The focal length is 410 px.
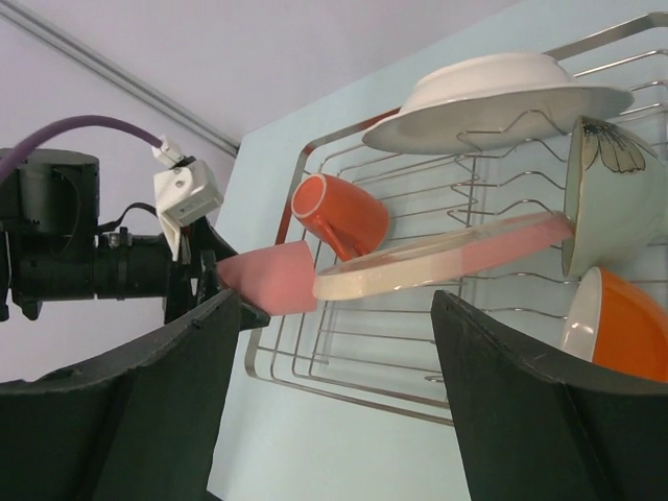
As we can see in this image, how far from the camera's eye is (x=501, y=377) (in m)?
0.087

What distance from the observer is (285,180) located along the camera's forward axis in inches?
29.53

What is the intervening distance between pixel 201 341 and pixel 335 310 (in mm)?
446

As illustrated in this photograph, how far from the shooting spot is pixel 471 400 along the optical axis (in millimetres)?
107

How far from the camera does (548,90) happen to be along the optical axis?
26.6 centimetres

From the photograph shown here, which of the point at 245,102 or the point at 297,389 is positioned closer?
the point at 297,389

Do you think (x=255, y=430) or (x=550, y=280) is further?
(x=255, y=430)

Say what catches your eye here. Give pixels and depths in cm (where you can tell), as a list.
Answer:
- orange cup (621, 324): 22.9 cm
- pale green bowl (605, 193): 25.7 cm
- large whitish plate (501, 99)
- tilted pink plate (449, 256): 24.1 cm
- orange mug (339, 214): 45.1 cm

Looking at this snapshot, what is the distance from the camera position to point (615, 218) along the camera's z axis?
26.3cm

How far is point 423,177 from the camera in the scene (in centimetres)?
53.4

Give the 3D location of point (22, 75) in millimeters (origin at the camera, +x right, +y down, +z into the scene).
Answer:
(-556, -307, 705)

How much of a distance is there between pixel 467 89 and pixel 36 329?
778 mm

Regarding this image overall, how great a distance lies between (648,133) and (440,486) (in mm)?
379

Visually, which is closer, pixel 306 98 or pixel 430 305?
pixel 430 305

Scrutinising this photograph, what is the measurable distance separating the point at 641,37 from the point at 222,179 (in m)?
0.810

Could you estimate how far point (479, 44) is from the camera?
551mm

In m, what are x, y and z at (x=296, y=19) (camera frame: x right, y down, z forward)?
(-0.062, -0.342, 0.597)

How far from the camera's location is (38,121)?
0.718 meters
